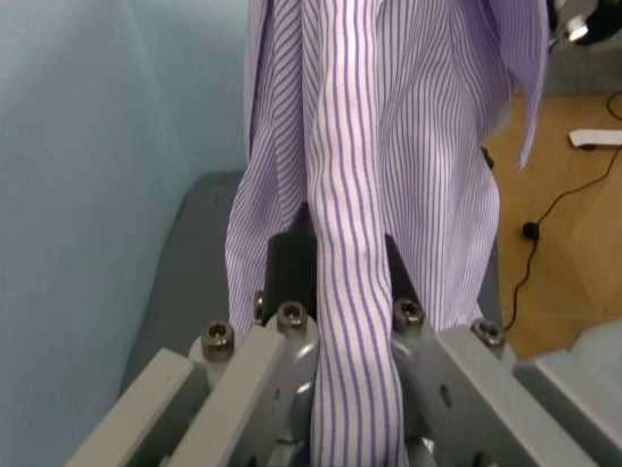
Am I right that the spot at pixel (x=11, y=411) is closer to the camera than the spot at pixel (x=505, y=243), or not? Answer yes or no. yes
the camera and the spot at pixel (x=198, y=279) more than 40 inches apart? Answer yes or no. no
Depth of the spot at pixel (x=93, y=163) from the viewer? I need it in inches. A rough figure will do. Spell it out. twenty-one inches
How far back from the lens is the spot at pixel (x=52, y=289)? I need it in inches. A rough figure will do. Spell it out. eighteen inches
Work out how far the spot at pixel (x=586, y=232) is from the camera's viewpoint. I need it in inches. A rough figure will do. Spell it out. forty-four inches
